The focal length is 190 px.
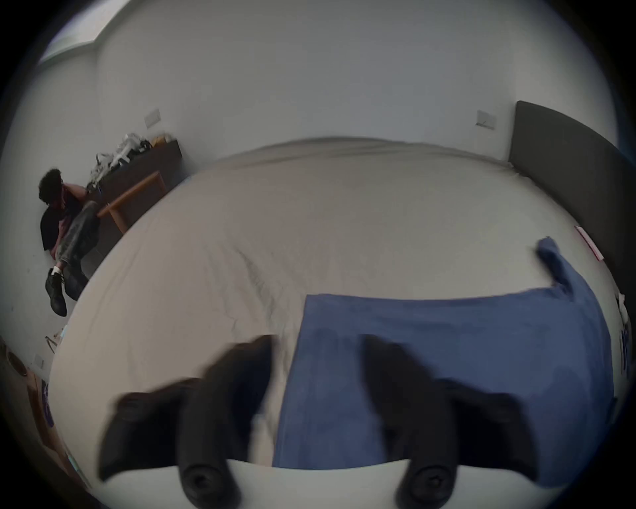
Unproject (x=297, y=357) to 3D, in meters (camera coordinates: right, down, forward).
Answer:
(-0.019, 0.096, 0.161)

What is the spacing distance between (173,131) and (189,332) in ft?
4.571

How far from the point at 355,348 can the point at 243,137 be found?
1.180m

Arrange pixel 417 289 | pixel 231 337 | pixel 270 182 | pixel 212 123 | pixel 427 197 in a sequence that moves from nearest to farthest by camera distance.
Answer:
pixel 231 337, pixel 417 289, pixel 427 197, pixel 270 182, pixel 212 123

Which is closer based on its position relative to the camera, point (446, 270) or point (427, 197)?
point (446, 270)

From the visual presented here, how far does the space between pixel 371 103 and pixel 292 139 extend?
0.481 metres

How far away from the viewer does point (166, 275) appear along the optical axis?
0.862 feet

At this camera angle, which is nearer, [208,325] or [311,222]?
[208,325]

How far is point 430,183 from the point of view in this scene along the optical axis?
416mm

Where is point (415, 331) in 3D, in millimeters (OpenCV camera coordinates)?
(95, 74, 158)

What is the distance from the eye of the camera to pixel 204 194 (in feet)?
1.717

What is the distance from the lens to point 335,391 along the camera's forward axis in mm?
132

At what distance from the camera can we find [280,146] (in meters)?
0.861

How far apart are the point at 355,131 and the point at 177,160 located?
3.830 ft

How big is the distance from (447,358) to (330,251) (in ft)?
0.646

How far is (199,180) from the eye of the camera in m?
0.687

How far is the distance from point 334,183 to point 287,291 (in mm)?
320

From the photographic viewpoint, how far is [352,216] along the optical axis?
1.070 feet

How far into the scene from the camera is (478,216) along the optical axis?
0.297 m

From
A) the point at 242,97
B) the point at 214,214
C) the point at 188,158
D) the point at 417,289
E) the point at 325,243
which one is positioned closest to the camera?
the point at 417,289

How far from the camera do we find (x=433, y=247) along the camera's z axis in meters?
0.249

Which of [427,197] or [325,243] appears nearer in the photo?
[325,243]

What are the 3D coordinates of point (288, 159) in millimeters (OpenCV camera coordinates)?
(-117, -370, 663)
